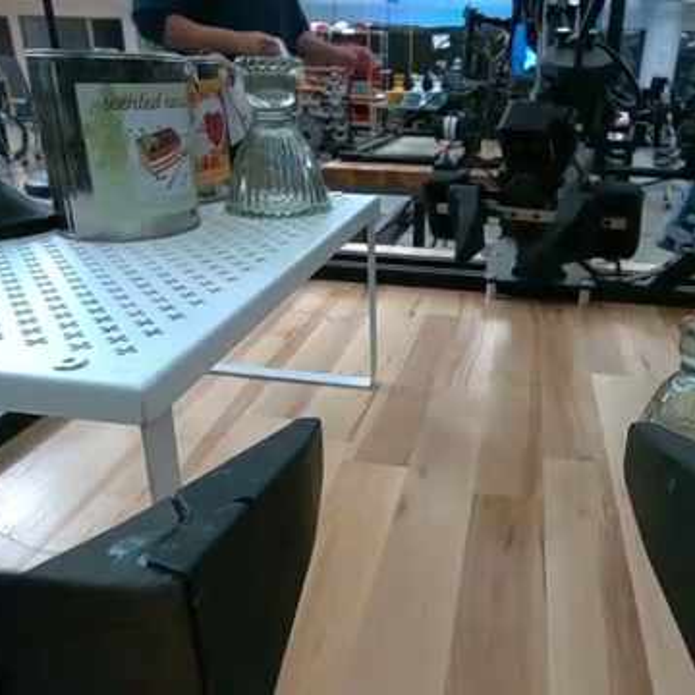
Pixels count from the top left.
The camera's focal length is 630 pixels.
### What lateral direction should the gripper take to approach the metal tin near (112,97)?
left

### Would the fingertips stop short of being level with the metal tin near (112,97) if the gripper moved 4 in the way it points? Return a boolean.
true

